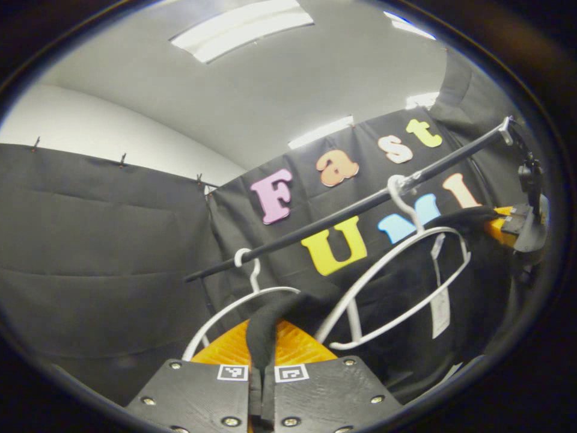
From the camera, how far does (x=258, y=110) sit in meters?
2.093

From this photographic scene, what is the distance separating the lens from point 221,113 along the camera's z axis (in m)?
1.970

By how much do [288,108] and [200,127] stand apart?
1.187 metres

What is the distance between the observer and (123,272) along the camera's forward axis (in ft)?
1.807

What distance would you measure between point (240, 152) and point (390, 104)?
2.555 metres

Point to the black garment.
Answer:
(395, 294)

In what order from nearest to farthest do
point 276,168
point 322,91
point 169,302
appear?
point 169,302 → point 276,168 → point 322,91

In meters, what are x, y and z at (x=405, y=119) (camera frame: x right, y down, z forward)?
(0.793, -0.703, 0.933)

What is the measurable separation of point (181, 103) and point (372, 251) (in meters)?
2.442

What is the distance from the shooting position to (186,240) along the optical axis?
95.6cm

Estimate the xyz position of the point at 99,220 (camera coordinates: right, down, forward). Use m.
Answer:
(-0.829, 0.016, 0.542)

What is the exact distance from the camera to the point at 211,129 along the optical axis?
2172 millimetres

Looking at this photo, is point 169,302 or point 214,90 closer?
point 169,302

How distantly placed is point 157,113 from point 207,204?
1.668 m

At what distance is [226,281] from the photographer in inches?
41.20

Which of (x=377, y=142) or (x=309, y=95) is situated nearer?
(x=377, y=142)

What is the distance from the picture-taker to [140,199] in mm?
810

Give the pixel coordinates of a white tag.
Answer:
(440,300)

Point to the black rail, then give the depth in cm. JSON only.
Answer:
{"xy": [341, 213], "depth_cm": 27.8}

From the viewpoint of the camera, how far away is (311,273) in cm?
93.3
